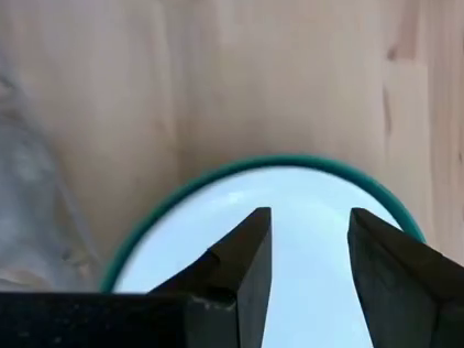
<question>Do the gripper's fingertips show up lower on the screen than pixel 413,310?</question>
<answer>no</answer>
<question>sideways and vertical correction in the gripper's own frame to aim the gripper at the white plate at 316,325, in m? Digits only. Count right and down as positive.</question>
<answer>(0.029, 0.167)</answer>
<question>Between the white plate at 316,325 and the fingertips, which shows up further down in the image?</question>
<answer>the white plate at 316,325</answer>
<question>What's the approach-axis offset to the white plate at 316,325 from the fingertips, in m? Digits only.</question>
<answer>0.131</answer>
